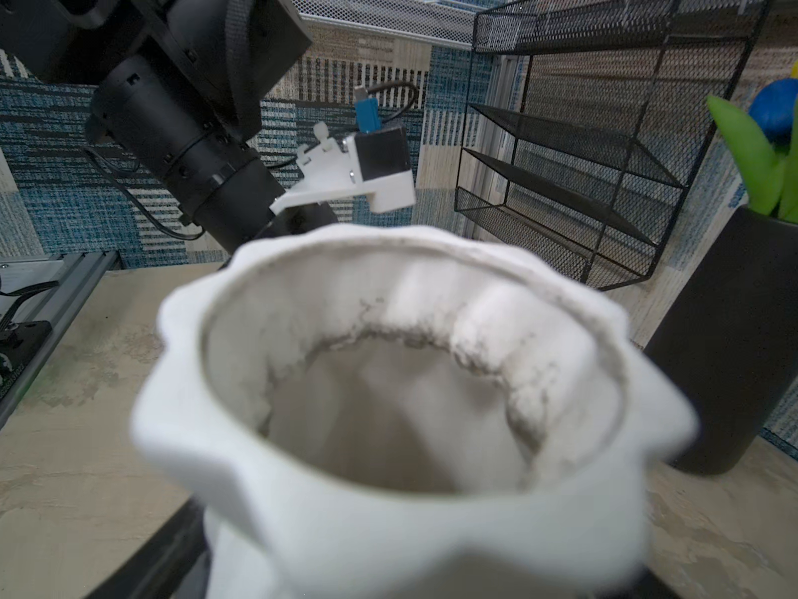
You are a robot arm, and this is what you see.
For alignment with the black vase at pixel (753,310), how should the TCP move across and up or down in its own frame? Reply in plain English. To center the black vase at pixel (753,310) on the tool axis, the gripper moves 27.9 cm to the right and 3.4 cm down.
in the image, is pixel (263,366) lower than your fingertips No.
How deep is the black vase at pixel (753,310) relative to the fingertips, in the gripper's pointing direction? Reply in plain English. The fingertips would draw level with the black vase at pixel (753,310) after a forward move of 15.4 cm.
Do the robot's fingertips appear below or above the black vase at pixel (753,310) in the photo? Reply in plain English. The robot's fingertips appear below the black vase at pixel (753,310) in the photo.
